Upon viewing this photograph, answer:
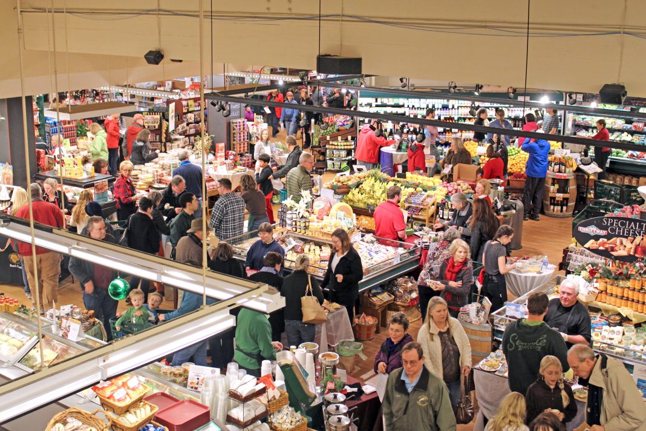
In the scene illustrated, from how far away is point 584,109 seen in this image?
7.37 metres

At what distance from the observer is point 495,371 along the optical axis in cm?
615

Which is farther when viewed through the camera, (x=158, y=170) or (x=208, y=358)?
(x=158, y=170)

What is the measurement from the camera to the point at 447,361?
19.1 ft

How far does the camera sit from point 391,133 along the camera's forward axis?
17.0m

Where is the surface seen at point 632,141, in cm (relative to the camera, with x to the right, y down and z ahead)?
(638, -151, 1470)

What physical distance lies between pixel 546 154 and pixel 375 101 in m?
5.97

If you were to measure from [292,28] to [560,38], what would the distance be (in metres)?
3.06

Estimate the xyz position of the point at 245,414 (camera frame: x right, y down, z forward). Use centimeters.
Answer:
(-55, 141, 505)

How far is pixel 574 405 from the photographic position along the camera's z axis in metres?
5.31

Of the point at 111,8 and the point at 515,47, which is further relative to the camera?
the point at 111,8

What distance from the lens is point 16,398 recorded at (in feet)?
9.36

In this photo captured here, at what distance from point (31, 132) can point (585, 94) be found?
412 inches

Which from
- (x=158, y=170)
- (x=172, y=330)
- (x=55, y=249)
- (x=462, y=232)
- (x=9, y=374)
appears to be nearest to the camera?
(x=172, y=330)

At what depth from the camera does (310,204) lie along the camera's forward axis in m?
9.95

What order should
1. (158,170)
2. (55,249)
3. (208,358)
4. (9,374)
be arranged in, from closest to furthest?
(55,249), (9,374), (208,358), (158,170)

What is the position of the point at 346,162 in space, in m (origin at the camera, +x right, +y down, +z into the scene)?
(0.56, -1.25, 16.83)

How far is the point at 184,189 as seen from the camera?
34.7 ft

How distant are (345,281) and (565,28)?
3.37m

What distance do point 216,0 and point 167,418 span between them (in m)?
5.66

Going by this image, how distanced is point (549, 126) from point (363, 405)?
10.8 metres

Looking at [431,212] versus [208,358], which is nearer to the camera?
[208,358]

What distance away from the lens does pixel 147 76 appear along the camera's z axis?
559 inches
